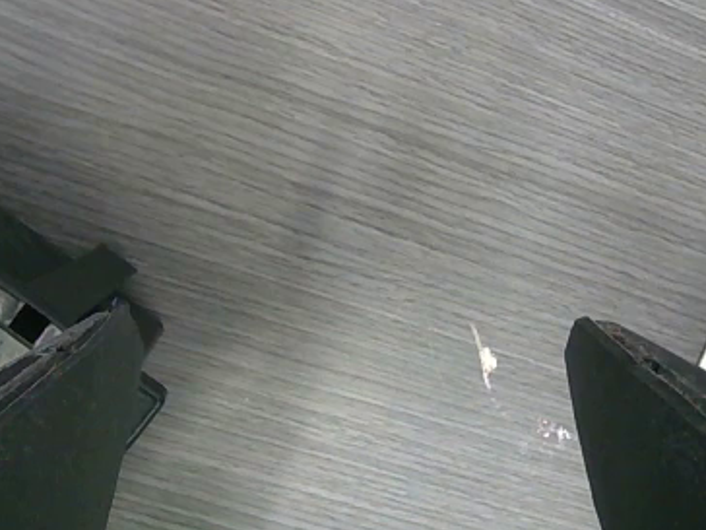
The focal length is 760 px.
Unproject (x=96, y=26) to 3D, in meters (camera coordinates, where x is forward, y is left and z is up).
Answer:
(0.236, 0.080, 0.074)

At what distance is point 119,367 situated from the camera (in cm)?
14.0

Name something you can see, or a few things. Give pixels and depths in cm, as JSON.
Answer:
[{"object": "matt grey wood-grain table", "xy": [334, 165], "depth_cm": 24.8}]

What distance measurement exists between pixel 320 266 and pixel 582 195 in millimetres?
91

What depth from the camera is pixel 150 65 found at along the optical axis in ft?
0.783

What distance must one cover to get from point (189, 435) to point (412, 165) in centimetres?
11.8

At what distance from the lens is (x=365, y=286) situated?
25.5 cm

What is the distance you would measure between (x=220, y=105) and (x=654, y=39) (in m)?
0.144

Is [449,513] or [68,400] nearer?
[68,400]

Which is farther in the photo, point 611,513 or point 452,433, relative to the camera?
point 452,433

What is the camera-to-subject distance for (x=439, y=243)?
0.254 m

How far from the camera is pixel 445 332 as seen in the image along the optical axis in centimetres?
26.0

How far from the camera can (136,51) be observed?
0.238 m

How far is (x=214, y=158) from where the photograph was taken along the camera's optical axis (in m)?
0.245

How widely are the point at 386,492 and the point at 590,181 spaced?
12.8cm

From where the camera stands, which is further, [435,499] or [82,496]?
[435,499]

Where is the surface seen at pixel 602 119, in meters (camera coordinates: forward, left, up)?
(0.251, -0.083, 0.049)

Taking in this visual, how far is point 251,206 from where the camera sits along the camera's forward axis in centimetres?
24.8
